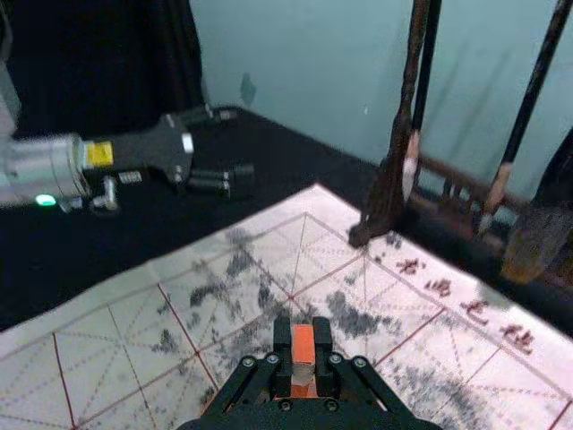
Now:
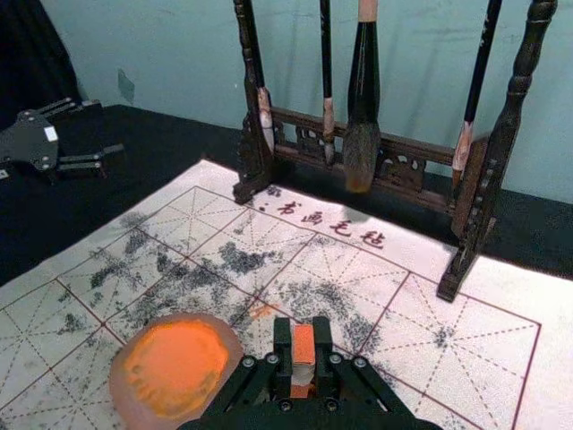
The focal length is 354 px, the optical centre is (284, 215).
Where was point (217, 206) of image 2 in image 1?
[328, 243]
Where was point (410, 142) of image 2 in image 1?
out of view
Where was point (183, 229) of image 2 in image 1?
[289, 262]
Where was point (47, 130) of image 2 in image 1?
[184, 139]
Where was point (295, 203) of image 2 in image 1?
[418, 263]
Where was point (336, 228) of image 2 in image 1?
[468, 309]
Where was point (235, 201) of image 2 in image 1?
[349, 242]
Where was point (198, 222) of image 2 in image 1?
[306, 257]
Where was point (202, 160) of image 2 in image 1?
[316, 186]
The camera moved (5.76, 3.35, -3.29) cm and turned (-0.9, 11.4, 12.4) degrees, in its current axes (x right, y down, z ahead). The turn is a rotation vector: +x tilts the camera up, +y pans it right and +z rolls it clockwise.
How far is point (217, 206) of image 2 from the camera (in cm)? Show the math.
Same point in image 1: (328, 243)
Lens distortion: small
With the camera's turn undone = (328, 243) rotated by (0.9, -11.4, -12.4) degrees = (262, 235)
Parallax in x = 262 - 217 = 45 px
Pixels from centre = 262 - 284 = -22 px
Depth = (focal length * move right - pixels from centre * move ahead) / parallax = (354 * 5.76 - (-22) * (-3.29)) / 45 = (2039.04 - 72.38) / 45 = 1966.66 / 45 = 43.7 cm
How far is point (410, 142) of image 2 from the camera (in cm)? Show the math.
Same point in image 1: out of view, so can't triangulate
Depth: about 28.7 cm
